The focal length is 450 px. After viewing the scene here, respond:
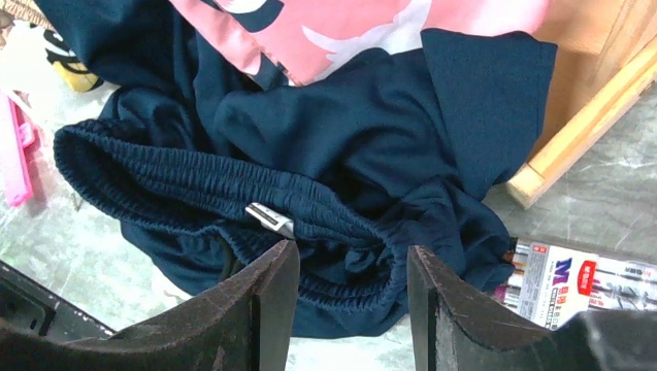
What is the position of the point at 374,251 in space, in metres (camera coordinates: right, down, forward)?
(0.032, 0.044, 0.297)

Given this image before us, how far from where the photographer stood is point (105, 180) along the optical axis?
1.113 feet

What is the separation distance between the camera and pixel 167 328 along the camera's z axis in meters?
0.078

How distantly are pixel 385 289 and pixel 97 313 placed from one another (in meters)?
0.328

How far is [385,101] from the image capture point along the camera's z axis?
27.2 centimetres

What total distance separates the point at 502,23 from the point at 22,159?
489 mm

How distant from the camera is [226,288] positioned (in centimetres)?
10.2

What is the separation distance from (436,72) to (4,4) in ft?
1.206

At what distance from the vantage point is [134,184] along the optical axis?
1.148 ft

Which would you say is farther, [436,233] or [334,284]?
[334,284]

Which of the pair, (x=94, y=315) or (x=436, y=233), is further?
(x=94, y=315)

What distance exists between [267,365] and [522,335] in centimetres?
6.2

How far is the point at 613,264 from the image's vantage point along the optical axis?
27.1cm

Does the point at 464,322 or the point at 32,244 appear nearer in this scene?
the point at 464,322

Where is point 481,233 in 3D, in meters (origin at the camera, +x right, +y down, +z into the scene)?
(0.096, 0.030, 0.272)

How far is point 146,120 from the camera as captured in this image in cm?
36.1

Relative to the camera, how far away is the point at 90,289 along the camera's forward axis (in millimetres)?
449
